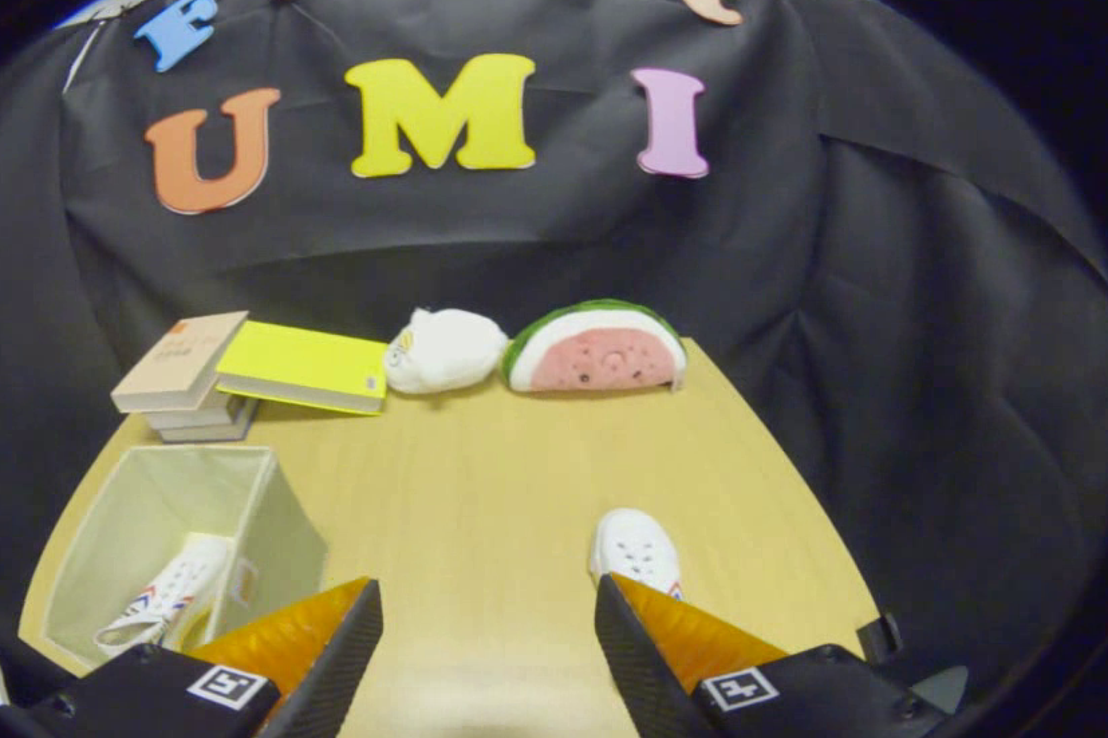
In the camera view, which way is the watermelon plush at (596, 351) from the yellow book: left or right?
a: right
b: left
a
What is the camera-frame offset (left/right, up/down, forward/back) of the white plush at (444, 351) relative to the yellow book at (303, 369)?
a: right 213 mm, then down 28 mm, then forward 28 mm
b: left 213 mm, then down 28 mm, then forward 28 mm
c: left 213 mm, then up 28 mm, then forward 28 mm
d: right 213 mm, then up 28 mm, then forward 28 mm
d
In this gripper camera view, is the white plush at (444, 351) too wide to fit between fingers that open to 100 mm?
a: Yes
b: No
a
